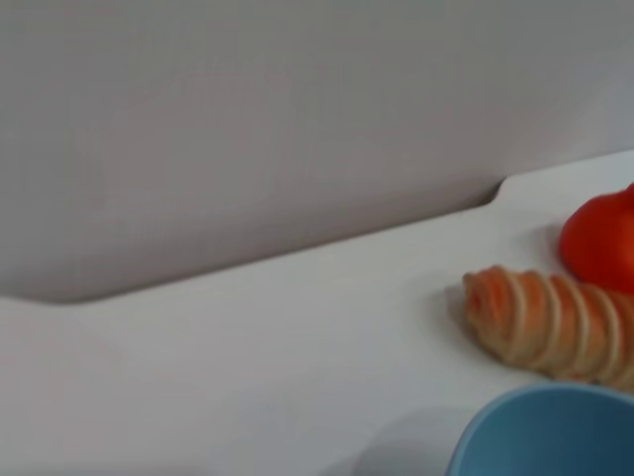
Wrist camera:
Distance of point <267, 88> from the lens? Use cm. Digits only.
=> 30.0
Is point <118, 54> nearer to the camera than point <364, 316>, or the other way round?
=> point <118, 54>
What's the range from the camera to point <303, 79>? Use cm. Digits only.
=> 30.9
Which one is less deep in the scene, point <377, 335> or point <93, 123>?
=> point <93, 123>
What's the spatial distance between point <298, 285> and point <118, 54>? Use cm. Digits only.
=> 16.0
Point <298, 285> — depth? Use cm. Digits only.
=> 34.9
